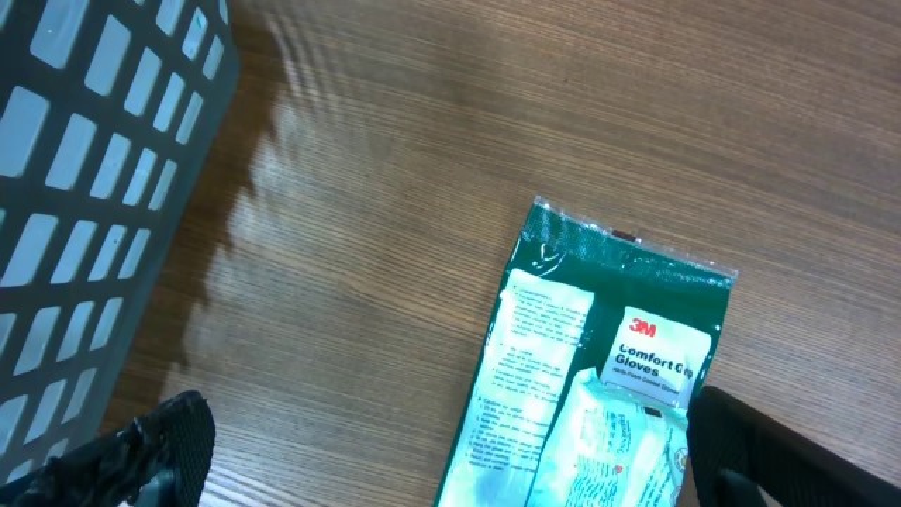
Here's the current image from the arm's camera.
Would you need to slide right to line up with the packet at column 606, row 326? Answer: yes
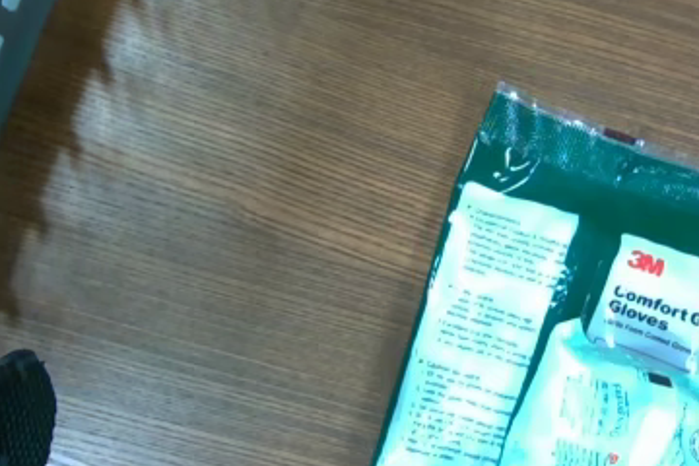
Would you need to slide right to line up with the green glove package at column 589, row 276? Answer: yes
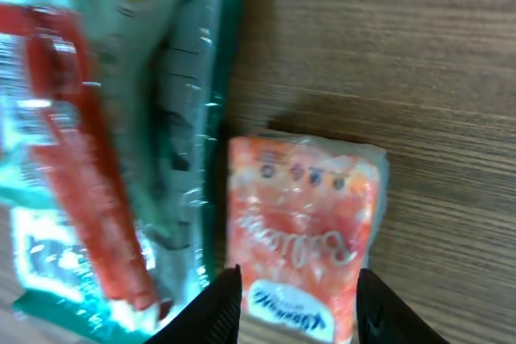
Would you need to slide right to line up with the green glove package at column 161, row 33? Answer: no
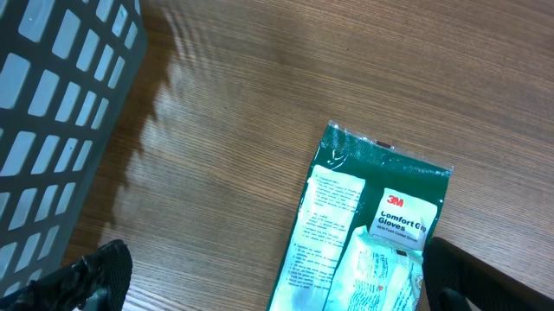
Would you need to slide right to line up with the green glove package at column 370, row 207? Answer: yes
